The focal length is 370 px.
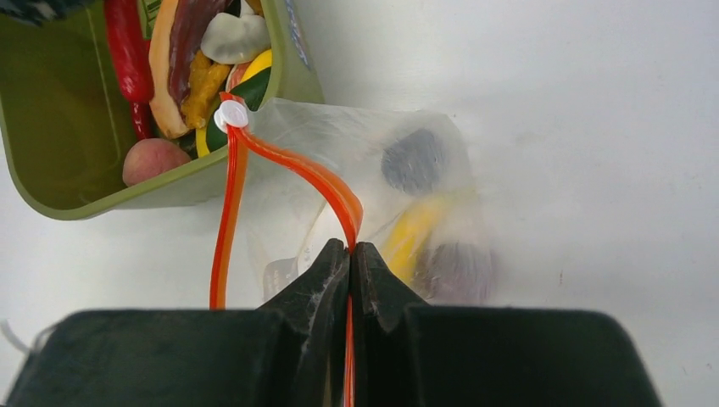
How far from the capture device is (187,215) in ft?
1.520

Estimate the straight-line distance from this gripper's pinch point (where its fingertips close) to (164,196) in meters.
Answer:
0.244

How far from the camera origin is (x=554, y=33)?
1.204ft

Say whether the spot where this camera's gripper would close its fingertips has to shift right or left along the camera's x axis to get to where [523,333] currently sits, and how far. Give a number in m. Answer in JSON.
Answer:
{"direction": "right", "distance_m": 0.018}

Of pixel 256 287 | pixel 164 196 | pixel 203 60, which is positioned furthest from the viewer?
pixel 256 287

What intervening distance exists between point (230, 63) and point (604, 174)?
0.387 m

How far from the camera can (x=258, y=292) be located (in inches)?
17.02

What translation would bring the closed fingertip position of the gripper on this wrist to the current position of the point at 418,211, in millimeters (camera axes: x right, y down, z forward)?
(67, -8, 235)

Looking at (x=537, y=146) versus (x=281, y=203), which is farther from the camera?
(x=281, y=203)

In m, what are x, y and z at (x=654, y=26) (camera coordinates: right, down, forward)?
(0.284, -0.167, 0.345)

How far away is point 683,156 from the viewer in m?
0.333

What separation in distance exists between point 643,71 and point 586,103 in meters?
0.056

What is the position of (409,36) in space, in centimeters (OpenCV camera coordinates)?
(5.8, -18.3, 40.4)

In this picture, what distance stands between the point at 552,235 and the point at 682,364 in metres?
0.154

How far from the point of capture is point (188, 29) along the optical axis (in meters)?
0.412

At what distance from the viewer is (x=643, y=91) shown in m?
0.345

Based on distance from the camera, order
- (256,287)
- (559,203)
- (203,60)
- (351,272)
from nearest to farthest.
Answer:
1. (351,272)
2. (559,203)
3. (203,60)
4. (256,287)

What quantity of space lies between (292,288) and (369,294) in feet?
0.065

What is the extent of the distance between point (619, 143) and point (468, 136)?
5.52 inches

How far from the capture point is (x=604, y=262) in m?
0.345

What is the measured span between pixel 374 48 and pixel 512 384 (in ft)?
1.400

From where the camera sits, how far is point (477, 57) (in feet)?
1.261

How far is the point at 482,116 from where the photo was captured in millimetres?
380

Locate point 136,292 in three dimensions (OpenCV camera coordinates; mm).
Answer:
(-290, 120, 479)

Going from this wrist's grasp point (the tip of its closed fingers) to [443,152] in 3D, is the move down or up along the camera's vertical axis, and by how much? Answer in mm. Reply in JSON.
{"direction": "up", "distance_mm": 71}

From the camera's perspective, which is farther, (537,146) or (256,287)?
(256,287)
